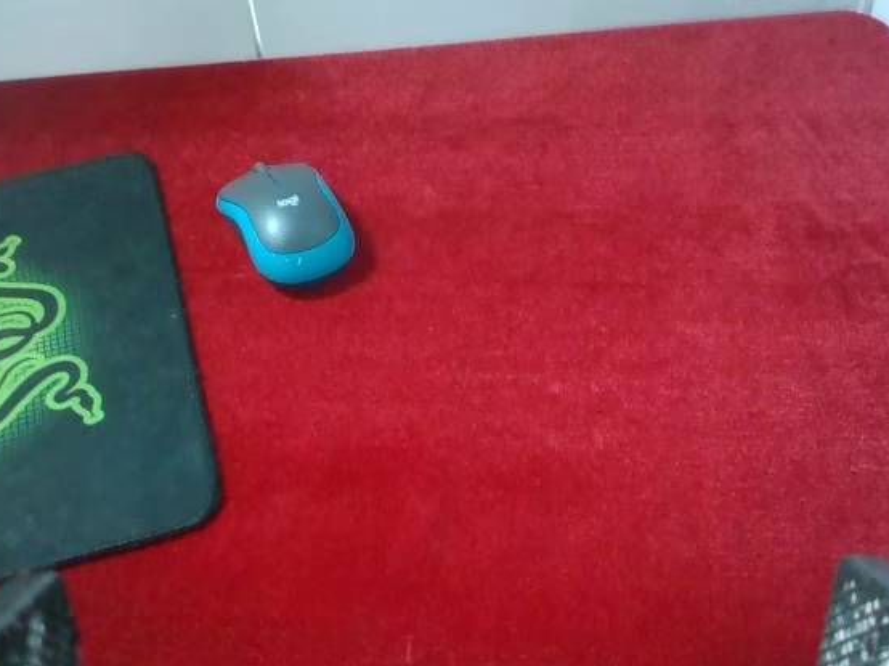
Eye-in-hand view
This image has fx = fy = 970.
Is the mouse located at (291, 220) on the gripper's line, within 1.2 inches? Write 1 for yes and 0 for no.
0

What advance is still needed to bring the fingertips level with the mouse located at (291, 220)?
14 inches

